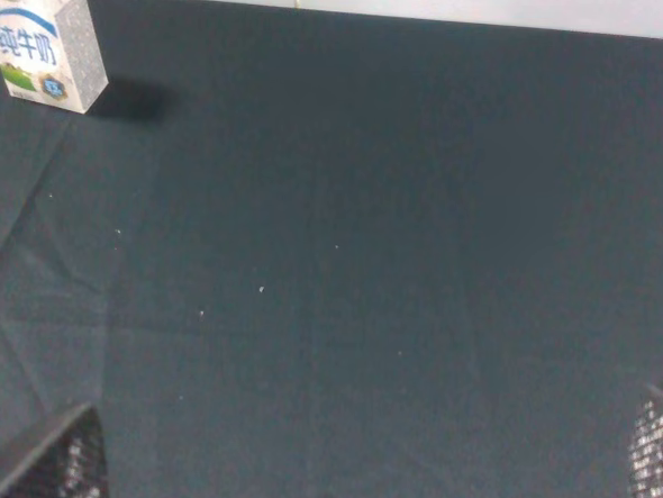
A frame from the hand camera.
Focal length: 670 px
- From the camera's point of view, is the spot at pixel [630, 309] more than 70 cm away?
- no
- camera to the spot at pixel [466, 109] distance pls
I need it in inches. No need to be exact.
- around 22 in
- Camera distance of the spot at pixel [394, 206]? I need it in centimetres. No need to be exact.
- around 48 cm
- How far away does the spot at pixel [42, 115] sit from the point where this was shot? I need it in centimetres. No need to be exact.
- around 53 cm
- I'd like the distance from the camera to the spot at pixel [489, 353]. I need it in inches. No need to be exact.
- around 16 in
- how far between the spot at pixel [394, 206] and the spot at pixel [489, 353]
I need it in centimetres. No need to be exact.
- around 13 cm
